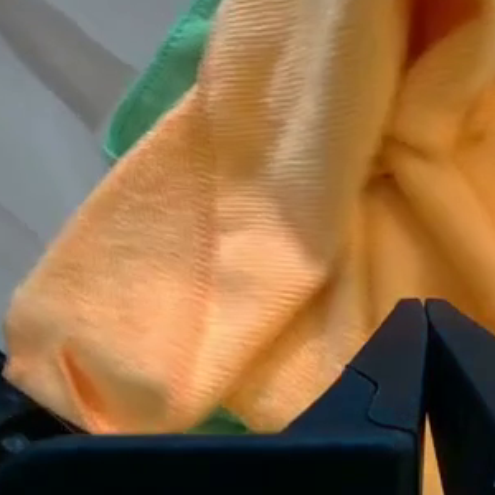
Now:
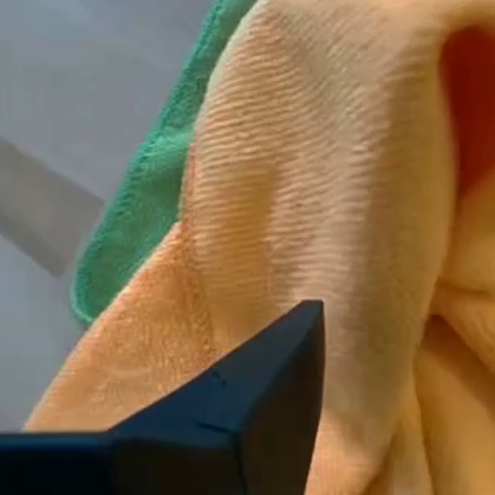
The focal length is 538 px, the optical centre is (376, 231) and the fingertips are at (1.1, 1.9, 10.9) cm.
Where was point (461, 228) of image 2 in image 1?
[405, 92]
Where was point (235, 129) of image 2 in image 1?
[250, 10]
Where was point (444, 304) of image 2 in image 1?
[391, 158]
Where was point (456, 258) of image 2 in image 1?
[400, 116]
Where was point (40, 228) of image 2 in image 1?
[81, 85]
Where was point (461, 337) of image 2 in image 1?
[400, 187]
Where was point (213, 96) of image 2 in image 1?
out of view
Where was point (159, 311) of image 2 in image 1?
[174, 151]
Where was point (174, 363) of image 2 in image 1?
[181, 193]
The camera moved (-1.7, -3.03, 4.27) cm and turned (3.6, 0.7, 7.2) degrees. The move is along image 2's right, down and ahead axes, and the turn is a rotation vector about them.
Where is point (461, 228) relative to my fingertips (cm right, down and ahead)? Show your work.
Same point in image 1: (405, 92)
Lens distortion: small
With the camera's turn undone = (405, 92) rotated by (-3.6, -0.7, -7.2) degrees = (383, 125)
Parallax in y = 125 - 228 = -103 px
Pixels from centre = 125 - 231 = -106 px
Depth = (focal length * move down - pixels from centre * move ahead) / parallax = (538 * (-3.03) - (-106) * 4.27) / (-103) = (-1630.14 - (-452.62)) / (-103) = -1177.52 / (-103) = 11.4 cm
Right of the camera = (x - centre x) * depth / focal length = (461 - 376) * 11.4 / 538 = 1.8 cm
Down from the camera = (y - centre y) * depth / focal length = (228 - 231) * 11.4 / 538 = -0.1 cm
From the fingertips = (right, down, depth) - fingertips = (1.8, -0.1, 11.4) - (1.1, 1.9, 10.9) = (0.7, -2.0, 0.5) cm
If I closed now, would that point be between the fingertips? maybe
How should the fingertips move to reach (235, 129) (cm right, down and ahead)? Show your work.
Same point in image 1: (250, 10)
Lens distortion: small
With the camera's turn undone = (250, 10) rotated by (-3.6, -0.7, -7.2) degrees = (222, 65)
Parallax in y = 65 - 129 = -64 px
Pixels from centre = 65 - 231 = -166 px
Depth = (focal length * move down - pixels from centre * move ahead) / parallax = (538 * (-3.03) - (-166) * 4.27) / (-64) = (-1630.14 - (-708.82)) / (-64) = -921.32 / (-64) = 14.4 cm
Right of the camera = (x - centre x) * depth / focal length = (235 - 376) * 14.4 / 538 = -3.8 cm
Down from the camera = (y - centre y) * depth / focal length = (129 - 231) * 14.4 / 538 = -2.7 cm
From the fingertips = (right, down, depth) - fingertips = (-3.8, -2.7, 14.4) - (1.1, 1.9, 10.9) = (-4.9, -4.6, 3.5) cm
If I closed now, would that point be between the fingertips? no
